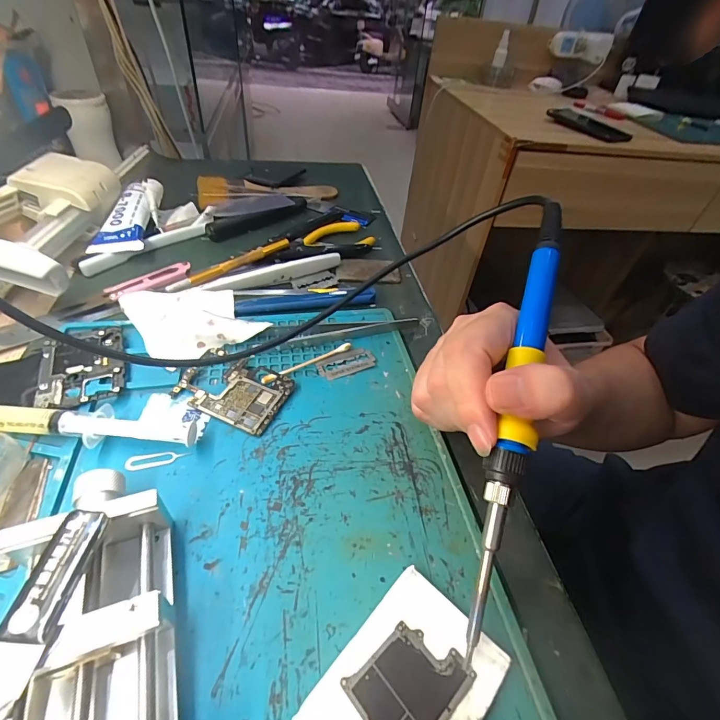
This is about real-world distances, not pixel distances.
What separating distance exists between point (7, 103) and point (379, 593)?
559mm

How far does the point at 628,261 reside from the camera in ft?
3.922

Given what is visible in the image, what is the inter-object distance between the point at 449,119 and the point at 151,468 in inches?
37.02

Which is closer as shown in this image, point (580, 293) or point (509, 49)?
point (509, 49)

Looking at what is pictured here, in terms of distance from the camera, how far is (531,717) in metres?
0.151

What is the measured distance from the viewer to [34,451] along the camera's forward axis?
209mm

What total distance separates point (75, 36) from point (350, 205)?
34.9cm

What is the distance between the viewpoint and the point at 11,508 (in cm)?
19.0

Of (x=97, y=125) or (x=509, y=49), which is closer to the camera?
(x=97, y=125)

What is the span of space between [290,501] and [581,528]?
0.240 meters

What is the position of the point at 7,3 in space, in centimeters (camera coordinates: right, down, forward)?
(-36.3, -36.8, 40.0)

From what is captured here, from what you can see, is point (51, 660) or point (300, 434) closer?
point (51, 660)

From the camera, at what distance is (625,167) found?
724mm

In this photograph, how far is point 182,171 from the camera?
0.511 metres

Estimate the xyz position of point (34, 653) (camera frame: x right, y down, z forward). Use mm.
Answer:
(-107, 96, 127)

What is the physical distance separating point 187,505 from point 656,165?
37.10 inches

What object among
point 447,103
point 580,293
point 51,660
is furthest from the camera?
point 580,293

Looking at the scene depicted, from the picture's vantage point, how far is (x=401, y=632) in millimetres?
164

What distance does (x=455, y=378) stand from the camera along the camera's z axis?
17.6 centimetres

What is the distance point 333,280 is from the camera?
353 mm

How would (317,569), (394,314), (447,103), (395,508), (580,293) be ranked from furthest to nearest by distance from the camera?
(580,293)
(447,103)
(394,314)
(395,508)
(317,569)

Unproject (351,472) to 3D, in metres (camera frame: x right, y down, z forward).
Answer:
(-0.005, 0.064, 0.220)

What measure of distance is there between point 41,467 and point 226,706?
5.99 inches
